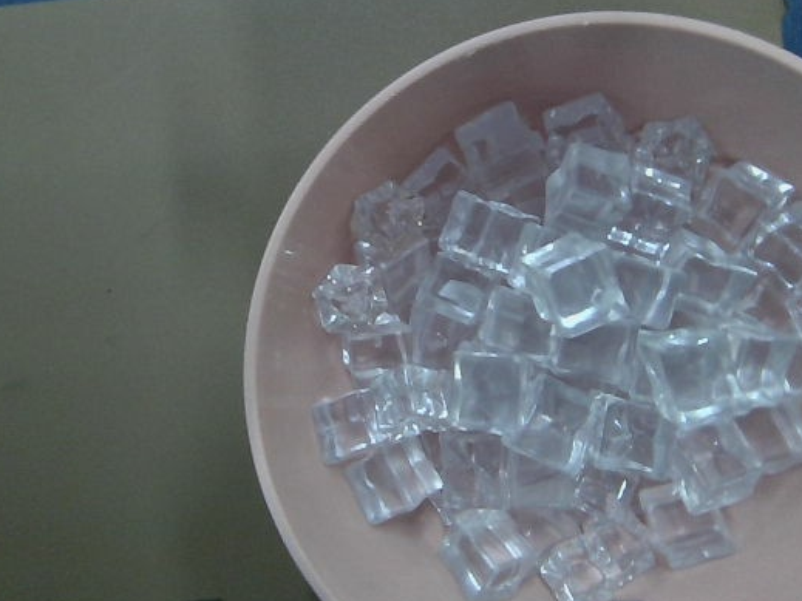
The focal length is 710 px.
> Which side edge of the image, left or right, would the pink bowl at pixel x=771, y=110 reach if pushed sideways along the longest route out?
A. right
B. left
B. left
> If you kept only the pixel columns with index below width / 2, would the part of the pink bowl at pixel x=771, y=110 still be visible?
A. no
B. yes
A. no
